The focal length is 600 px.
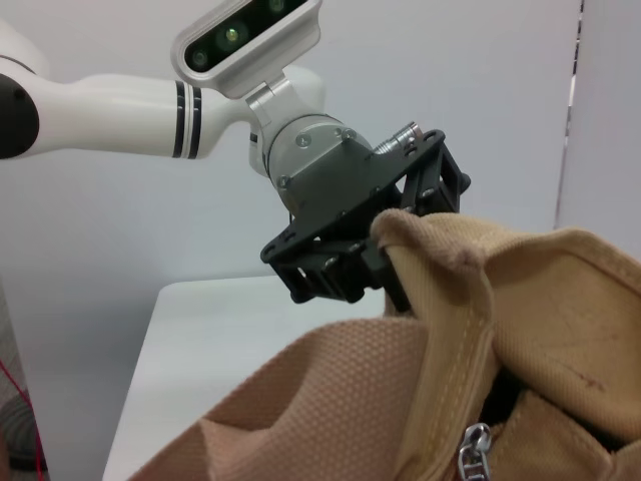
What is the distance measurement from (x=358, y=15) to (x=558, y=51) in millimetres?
283

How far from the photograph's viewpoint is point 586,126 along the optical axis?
84.3 cm

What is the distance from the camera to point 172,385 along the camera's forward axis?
0.635 metres

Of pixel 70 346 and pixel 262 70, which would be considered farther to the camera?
pixel 70 346

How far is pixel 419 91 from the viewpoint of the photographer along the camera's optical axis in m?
0.832

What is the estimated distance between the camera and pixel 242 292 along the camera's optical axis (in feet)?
2.729

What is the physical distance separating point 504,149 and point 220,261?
0.438m

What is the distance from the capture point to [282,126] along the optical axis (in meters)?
0.356

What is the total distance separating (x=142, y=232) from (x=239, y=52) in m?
0.556

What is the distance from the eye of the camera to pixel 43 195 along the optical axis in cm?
79.1

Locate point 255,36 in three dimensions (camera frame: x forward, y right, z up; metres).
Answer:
(0.318, -0.037, 0.107)

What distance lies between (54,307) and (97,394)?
6.08 inches

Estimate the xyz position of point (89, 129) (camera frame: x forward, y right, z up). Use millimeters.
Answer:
(433, -168, 79)

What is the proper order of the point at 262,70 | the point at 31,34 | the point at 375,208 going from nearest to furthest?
the point at 375,208 → the point at 262,70 → the point at 31,34

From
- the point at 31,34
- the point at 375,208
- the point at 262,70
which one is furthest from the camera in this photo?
the point at 31,34

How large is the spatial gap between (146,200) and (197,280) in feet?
0.440

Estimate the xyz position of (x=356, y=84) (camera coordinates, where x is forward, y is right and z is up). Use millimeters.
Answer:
(816, 39, 211)

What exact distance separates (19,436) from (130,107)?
1.312m

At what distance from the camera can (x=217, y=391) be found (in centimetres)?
62.5

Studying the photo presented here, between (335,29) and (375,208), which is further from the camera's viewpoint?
(335,29)

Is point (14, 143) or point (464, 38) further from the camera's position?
point (464, 38)

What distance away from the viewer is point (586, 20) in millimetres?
807

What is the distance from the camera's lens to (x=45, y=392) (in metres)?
0.898
